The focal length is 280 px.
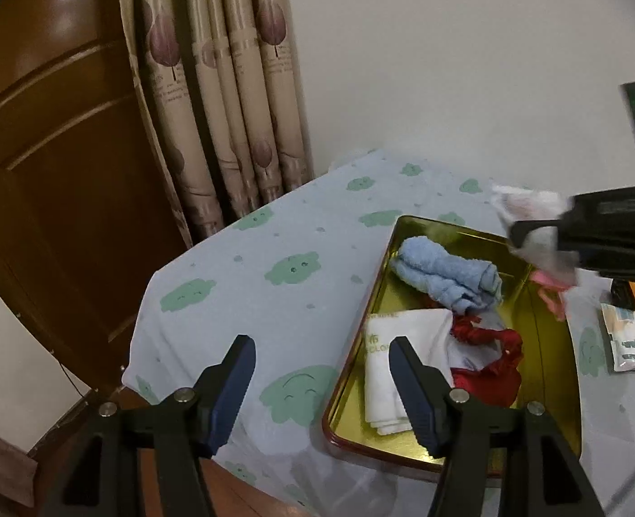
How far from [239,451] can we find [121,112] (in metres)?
0.764

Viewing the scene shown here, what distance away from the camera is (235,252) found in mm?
339

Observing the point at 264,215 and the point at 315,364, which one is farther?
the point at 264,215

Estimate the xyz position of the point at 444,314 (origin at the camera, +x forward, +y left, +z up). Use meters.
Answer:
(0.181, -0.090, -0.040)

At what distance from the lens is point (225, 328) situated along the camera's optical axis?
248 millimetres

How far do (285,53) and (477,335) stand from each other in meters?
0.750

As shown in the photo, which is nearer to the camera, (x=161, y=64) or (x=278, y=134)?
(x=161, y=64)

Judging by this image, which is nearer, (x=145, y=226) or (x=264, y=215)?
(x=264, y=215)

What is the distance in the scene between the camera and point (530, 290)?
0.237 m

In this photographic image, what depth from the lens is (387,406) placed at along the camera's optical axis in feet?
0.508

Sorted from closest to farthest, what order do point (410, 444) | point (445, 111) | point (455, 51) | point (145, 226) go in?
point (410, 444) → point (455, 51) → point (445, 111) → point (145, 226)

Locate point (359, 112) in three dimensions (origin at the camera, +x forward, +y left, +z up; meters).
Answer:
(0.620, -0.104, 0.364)

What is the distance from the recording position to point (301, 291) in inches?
10.93

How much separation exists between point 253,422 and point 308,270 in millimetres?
170

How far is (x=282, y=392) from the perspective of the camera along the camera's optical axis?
19.3cm

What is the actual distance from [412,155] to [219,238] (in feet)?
1.505

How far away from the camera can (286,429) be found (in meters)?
0.171

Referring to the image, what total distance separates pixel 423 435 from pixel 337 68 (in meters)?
0.733

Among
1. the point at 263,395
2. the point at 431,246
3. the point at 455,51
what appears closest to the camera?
the point at 263,395

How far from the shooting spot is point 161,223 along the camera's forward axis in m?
0.723

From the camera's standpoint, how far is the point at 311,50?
1.909ft

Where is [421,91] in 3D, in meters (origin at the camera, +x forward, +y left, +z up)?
(0.489, -0.220, 0.360)
